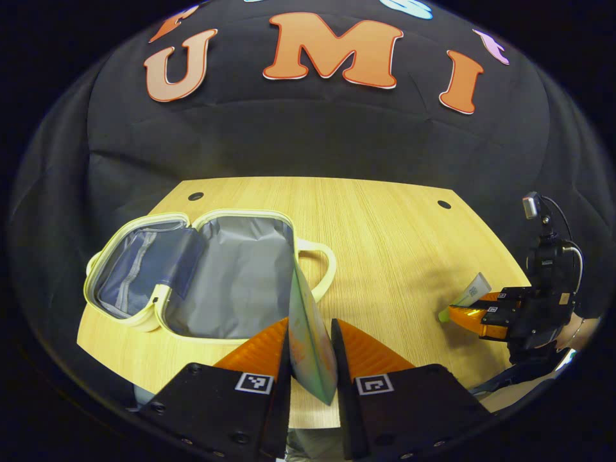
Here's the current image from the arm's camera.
Distance (the spot at pixel (209, 142), the spot at pixel (157, 282)) (inches) = 22
the spot at pixel (171, 108) range from camera (inches) = 18
the spot at pixel (157, 282)/the spot at pixel (209, 142) closer to camera = spot at pixel (157, 282)
